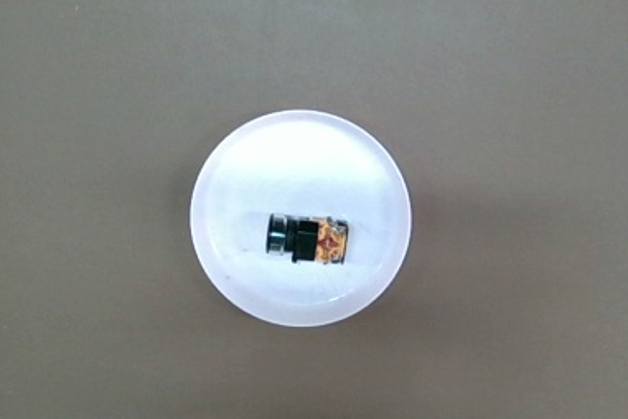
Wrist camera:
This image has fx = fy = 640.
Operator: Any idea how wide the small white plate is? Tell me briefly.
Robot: I'd say 18.6 centimeters.
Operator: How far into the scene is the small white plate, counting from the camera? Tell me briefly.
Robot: Around 54.0 centimeters.
